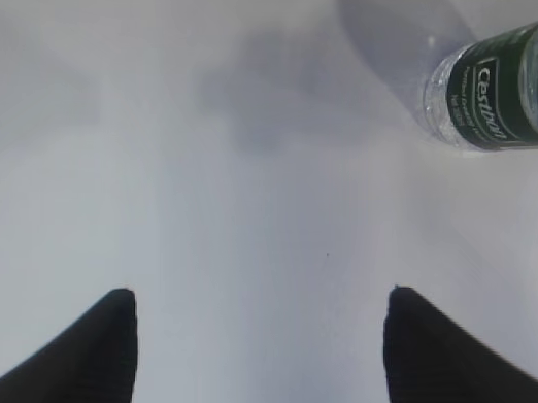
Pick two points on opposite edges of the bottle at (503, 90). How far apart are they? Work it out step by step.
Actual size ≈ 5.4 cm
Edge pixels: (503, 34), (503, 148)
Size in the image = 148 - 34 = 114 px
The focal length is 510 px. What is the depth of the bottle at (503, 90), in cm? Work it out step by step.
Depth = focal length * actual size / size in the image = 510 * 5.4 / 114 = 24.2 cm
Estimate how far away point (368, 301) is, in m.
0.294
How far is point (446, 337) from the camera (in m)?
0.094
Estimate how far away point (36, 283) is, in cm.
25.7
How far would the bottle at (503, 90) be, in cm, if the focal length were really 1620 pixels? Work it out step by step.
Depth = focal length * actual size / size in the image = 1620 * 5.4 / 114 = 76.7 cm
